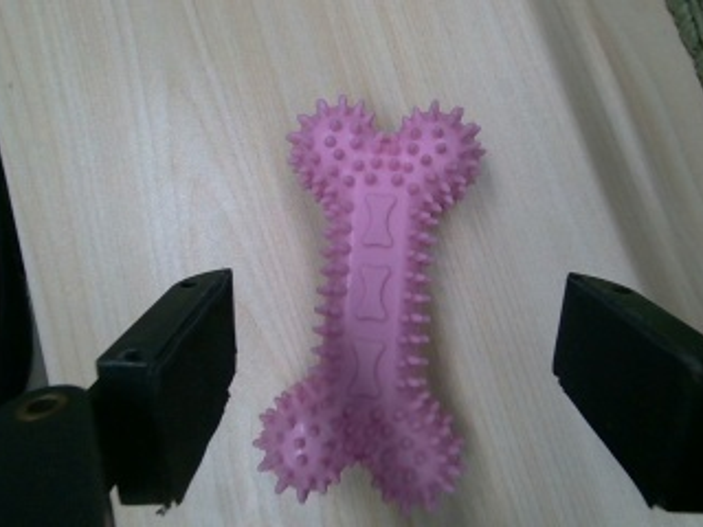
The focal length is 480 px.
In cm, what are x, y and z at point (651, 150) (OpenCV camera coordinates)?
(10.2, -3.8, 16.2)

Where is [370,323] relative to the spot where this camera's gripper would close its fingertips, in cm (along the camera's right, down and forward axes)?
(-0.3, 1.0, 2.1)

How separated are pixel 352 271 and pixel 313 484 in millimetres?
59

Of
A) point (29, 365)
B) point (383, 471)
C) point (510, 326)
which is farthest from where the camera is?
point (29, 365)

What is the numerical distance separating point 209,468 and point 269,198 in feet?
0.31

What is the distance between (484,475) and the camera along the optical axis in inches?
6.01

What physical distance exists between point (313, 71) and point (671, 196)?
130 mm

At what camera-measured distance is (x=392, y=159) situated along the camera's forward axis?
0.455 ft

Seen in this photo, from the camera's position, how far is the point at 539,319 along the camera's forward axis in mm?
157

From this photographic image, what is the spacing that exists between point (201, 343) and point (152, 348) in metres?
0.01

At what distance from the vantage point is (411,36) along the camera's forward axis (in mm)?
172

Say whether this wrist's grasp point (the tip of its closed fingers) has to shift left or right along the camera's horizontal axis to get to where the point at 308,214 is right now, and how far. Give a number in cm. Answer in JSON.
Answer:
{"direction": "left", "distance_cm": 2.3}

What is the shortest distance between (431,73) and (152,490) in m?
0.15

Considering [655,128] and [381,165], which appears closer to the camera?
[381,165]

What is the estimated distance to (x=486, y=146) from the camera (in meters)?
0.17

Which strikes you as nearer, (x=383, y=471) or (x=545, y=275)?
(x=383, y=471)

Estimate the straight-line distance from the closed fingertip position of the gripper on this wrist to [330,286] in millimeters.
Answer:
28

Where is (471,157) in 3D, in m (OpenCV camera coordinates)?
(0.036, -0.032, 0.142)

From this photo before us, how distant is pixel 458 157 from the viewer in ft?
0.46

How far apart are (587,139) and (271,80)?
0.371 feet

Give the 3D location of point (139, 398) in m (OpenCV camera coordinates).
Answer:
(-0.030, 0.019, 0.068)

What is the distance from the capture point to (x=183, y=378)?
3.01 inches

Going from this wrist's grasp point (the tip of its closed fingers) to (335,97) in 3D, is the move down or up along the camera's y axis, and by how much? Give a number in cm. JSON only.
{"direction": "up", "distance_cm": 6.6}

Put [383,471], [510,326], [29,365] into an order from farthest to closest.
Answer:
[29,365], [510,326], [383,471]

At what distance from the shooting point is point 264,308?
0.535ft

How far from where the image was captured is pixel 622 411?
82 mm

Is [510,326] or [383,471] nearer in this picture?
[383,471]
